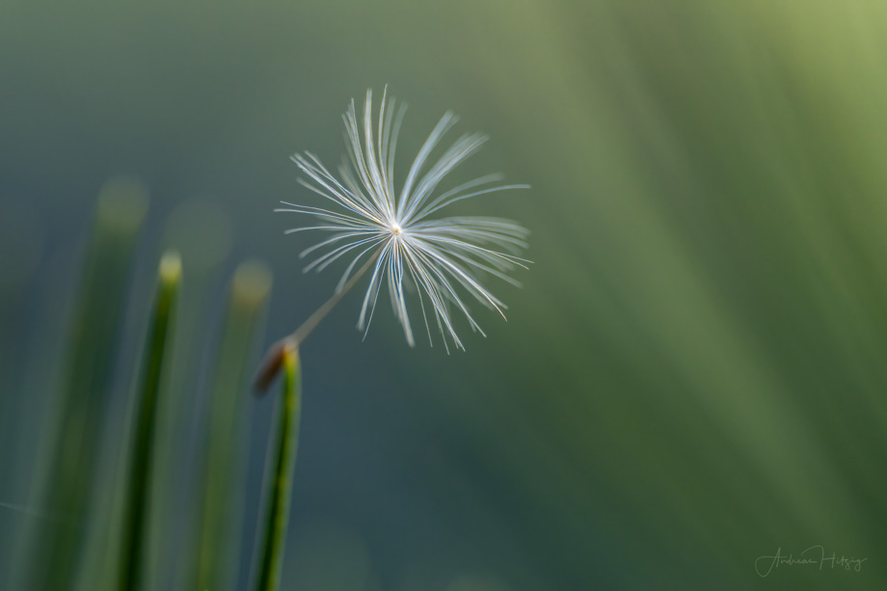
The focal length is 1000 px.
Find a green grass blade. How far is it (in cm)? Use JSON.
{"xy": [147, 422], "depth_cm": 4.6}
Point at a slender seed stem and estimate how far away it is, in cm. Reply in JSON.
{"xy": [302, 332], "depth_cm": 4.5}
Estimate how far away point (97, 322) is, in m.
0.058
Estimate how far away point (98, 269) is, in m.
0.059
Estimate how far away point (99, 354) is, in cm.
5.8
